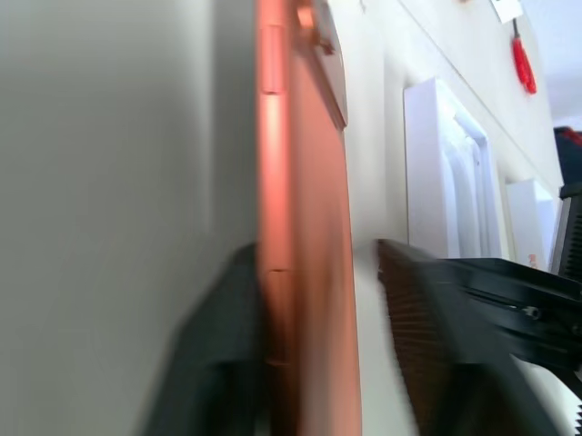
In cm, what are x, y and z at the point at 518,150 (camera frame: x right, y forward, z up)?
(30.0, 46.8, 9.2)

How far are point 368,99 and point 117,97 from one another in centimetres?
14.3

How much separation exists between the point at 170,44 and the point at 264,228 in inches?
2.96

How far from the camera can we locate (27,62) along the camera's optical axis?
8.5 centimetres

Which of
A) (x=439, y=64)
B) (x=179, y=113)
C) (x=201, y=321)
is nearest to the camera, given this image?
(x=201, y=321)

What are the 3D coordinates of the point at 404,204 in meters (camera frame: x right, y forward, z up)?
(0.067, 0.213, 0.009)

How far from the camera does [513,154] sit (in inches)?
17.51

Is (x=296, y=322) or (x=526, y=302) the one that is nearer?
(x=296, y=322)

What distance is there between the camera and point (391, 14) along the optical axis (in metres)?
0.239

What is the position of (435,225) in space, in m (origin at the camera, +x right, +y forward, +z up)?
(0.081, 0.201, -0.004)

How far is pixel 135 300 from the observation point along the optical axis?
0.086m

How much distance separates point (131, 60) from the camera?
4.00 inches

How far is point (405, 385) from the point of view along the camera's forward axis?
78 mm

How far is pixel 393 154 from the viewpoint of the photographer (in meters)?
0.215

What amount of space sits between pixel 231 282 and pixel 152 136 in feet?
0.176

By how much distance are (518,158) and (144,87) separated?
0.494 metres

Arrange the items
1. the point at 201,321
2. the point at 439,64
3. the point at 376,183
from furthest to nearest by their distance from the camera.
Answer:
the point at 439,64 → the point at 376,183 → the point at 201,321

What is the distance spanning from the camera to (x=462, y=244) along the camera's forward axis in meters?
0.247

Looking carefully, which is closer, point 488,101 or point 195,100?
point 195,100

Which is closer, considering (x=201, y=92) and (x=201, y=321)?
(x=201, y=321)

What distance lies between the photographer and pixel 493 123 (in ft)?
1.304

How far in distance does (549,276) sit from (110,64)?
0.549 ft

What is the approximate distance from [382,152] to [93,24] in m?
0.152
